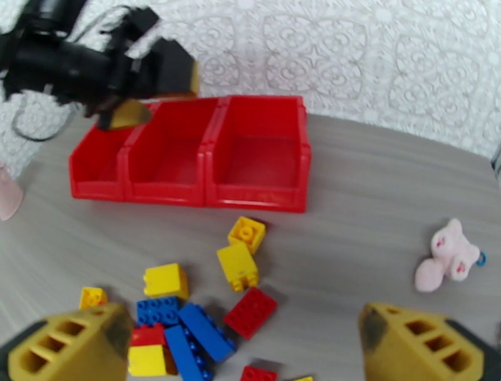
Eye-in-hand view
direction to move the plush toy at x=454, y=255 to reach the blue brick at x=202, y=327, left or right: left
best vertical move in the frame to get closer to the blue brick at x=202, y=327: down
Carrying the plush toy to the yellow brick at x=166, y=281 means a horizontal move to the left in the frame.
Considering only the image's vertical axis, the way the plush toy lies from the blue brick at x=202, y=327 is up.
